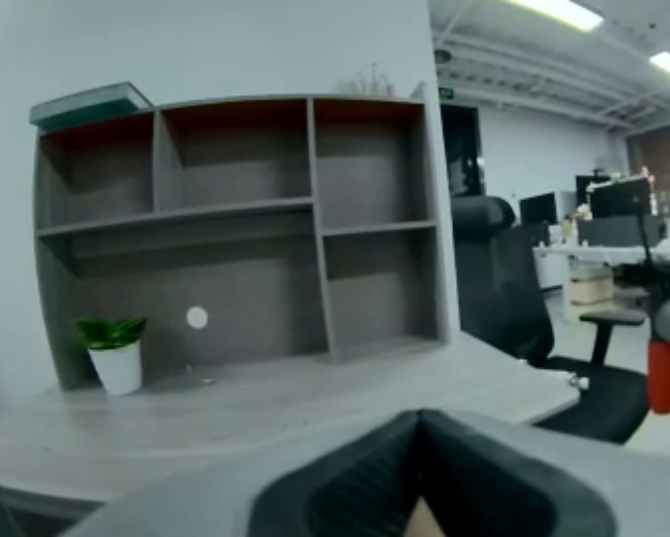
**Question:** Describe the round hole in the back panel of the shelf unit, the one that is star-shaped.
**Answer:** The opening in the back panel is round and pale, not star-shaped.

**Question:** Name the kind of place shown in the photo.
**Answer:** An office

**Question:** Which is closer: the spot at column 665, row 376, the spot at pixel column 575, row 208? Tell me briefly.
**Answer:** Going with the spot at column 665, row 376.

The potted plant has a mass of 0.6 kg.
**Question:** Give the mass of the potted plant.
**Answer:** The potted plant has a mass of 0.6 kg.

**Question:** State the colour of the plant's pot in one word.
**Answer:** White

